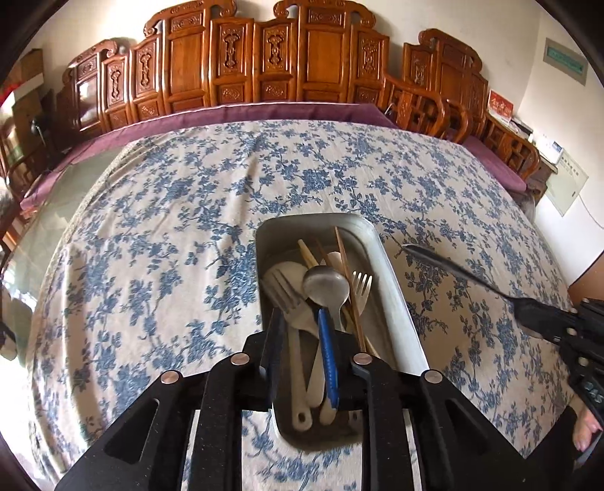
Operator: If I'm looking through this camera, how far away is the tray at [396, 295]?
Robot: 19.2 cm
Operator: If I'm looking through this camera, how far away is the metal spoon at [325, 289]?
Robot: 21.6 cm
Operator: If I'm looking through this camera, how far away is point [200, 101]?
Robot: 91.5 cm
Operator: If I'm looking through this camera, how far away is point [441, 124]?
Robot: 60.8 cm
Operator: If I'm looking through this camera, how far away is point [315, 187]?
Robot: 35.2 cm
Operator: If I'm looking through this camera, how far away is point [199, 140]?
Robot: 44.7 cm
